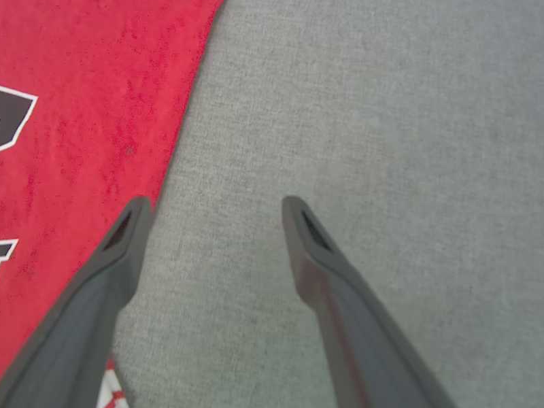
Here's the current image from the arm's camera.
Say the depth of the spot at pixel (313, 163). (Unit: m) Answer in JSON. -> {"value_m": 0.189}
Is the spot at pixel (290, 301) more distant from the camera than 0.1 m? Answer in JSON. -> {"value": true}
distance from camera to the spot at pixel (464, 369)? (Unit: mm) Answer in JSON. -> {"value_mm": 182}
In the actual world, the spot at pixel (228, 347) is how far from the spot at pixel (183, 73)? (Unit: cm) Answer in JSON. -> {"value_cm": 15.4}
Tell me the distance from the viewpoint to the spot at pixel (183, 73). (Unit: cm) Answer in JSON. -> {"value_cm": 18.9}
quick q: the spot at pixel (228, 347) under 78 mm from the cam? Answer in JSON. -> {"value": false}
